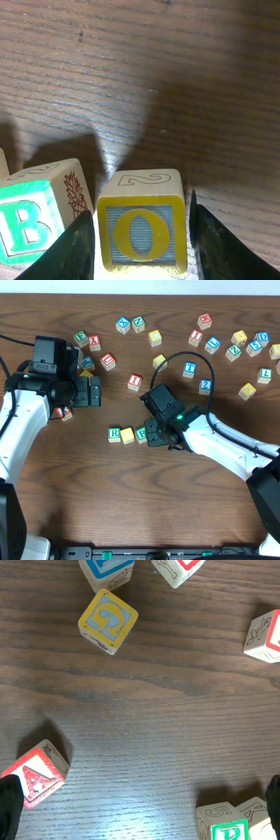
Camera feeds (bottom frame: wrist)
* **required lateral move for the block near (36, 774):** Left.
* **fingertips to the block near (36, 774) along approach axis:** 5 centimeters.
